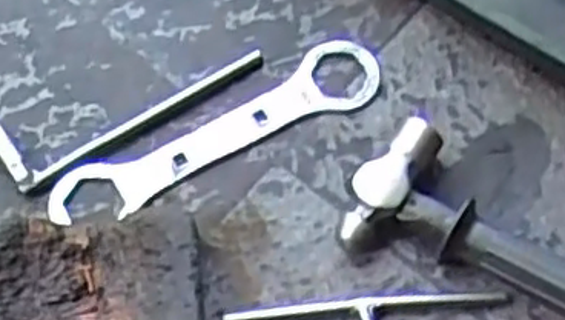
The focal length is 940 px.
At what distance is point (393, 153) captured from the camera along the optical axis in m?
0.675

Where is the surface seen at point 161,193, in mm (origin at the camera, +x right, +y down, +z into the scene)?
(-88, 24, 686)

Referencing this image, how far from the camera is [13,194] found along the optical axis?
679 millimetres

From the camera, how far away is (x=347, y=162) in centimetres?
70.2

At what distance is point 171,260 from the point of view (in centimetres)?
61.6

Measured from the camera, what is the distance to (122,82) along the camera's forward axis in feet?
2.354

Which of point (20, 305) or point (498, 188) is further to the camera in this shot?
point (498, 188)

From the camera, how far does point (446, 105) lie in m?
0.724

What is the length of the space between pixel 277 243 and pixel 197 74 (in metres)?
0.147

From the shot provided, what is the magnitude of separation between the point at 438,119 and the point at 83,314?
0.981 feet

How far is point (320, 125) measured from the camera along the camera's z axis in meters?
0.715

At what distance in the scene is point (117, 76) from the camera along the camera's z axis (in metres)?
0.721

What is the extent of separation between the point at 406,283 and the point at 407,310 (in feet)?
0.062

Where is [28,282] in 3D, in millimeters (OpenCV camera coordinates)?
(-169, 81, 620)

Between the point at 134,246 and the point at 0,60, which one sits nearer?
the point at 134,246

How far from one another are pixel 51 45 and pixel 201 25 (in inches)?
4.76

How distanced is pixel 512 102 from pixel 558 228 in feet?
0.338

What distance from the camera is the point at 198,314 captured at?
0.599 meters

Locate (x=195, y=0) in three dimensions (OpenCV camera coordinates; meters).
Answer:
(-0.070, -0.128, 0.758)

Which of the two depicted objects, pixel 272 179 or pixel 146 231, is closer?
pixel 146 231
